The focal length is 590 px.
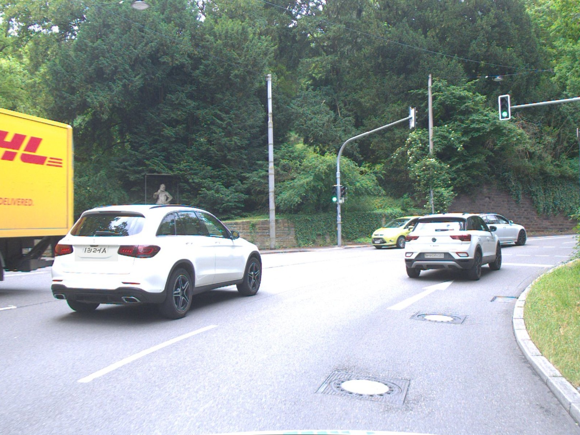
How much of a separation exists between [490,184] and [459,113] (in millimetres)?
5159

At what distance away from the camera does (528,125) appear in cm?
3669

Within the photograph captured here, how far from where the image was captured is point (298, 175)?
34.5 m

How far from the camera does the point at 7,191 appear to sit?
1063cm

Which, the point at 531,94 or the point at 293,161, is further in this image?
the point at 531,94

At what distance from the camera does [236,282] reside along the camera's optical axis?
10.8 m

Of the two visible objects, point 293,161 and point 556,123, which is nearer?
point 293,161

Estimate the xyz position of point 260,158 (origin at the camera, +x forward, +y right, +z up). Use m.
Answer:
(37.76, -1.93, 3.64)

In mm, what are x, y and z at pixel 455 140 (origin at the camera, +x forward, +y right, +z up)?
(35884, 10168, 4550)

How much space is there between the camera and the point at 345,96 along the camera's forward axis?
1670 inches

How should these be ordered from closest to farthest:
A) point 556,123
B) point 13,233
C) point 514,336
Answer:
point 514,336 → point 13,233 → point 556,123

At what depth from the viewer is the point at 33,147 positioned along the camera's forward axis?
37.0ft

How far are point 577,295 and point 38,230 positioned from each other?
379 inches

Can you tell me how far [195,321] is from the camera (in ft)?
28.0

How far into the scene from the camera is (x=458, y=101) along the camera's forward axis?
120 feet

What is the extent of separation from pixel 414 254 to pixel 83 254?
8225 millimetres

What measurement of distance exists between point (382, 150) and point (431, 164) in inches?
389

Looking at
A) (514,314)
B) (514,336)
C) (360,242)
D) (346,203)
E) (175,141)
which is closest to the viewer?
(514,336)

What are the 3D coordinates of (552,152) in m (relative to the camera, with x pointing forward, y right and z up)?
(40.62, 18.36, 4.33)

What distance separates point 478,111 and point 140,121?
71.4 feet

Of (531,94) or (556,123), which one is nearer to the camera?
(531,94)

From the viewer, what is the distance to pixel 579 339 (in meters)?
6.36

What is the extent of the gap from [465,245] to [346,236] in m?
20.5
